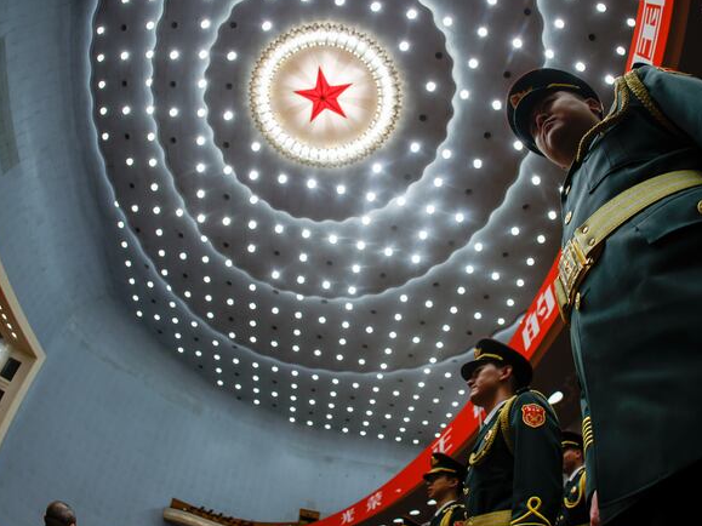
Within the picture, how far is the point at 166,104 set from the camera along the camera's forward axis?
10.9m

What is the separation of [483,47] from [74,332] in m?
9.65

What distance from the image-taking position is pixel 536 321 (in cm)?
584

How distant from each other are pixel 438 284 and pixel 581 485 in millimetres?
8671

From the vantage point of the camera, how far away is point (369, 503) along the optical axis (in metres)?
10.7

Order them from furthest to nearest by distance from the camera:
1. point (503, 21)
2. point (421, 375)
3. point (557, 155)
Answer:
point (421, 375) > point (503, 21) > point (557, 155)

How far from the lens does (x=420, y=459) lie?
901cm

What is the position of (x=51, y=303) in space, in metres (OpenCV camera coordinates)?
(-5.49, 0.76, 11.06)

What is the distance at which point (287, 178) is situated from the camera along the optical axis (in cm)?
1167

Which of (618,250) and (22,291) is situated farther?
(22,291)

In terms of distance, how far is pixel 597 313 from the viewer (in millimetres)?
979

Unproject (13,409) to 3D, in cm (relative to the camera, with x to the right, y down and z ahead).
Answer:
(-543, 237, 971)

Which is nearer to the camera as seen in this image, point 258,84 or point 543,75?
point 543,75

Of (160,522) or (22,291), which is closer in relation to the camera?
(22,291)

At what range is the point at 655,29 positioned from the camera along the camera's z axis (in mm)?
4222

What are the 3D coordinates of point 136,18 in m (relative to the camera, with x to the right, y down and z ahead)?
(-3.58, -4.10, 10.10)

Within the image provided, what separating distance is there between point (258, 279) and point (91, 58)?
198 inches

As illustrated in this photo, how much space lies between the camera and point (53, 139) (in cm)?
1057

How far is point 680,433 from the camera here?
2.39 feet

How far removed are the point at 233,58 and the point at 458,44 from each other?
4.02 m

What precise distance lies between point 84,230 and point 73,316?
1783mm

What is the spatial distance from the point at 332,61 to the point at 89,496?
9.91m

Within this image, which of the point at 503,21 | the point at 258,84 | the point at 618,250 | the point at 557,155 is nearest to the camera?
the point at 618,250
